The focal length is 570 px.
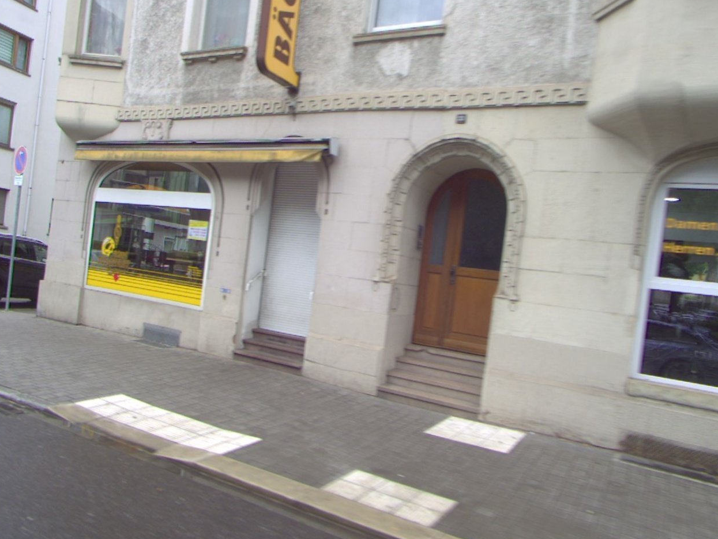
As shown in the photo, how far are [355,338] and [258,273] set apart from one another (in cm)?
216

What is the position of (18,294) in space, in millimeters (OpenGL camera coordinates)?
(-8105, -569, -13324)

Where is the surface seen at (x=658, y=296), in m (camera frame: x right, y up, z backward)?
(3.21, -0.28, -6.18)

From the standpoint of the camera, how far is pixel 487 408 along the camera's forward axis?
21.8ft

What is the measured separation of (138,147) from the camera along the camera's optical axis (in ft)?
31.2

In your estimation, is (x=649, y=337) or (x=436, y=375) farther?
(x=436, y=375)

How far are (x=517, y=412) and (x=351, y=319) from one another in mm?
2448

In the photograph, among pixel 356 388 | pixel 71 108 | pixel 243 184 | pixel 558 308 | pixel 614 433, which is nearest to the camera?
pixel 614 433

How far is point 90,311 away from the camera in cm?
1031

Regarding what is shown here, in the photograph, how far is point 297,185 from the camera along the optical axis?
899 cm

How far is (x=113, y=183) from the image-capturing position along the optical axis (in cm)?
1091

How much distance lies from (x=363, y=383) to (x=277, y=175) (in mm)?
3616

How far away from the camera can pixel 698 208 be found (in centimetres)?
996

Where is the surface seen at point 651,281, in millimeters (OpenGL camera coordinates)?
(3162, -124, -6232)

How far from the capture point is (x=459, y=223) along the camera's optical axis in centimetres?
803

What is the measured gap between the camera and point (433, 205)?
823cm

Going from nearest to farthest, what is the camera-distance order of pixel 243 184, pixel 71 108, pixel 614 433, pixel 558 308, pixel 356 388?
pixel 614 433 → pixel 558 308 → pixel 356 388 → pixel 243 184 → pixel 71 108

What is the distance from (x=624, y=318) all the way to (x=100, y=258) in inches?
342

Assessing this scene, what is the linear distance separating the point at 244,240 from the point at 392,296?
103 inches

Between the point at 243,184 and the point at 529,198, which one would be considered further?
the point at 243,184

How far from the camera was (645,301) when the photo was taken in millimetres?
6249

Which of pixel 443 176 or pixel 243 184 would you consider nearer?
pixel 443 176

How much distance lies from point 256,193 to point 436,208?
2708mm
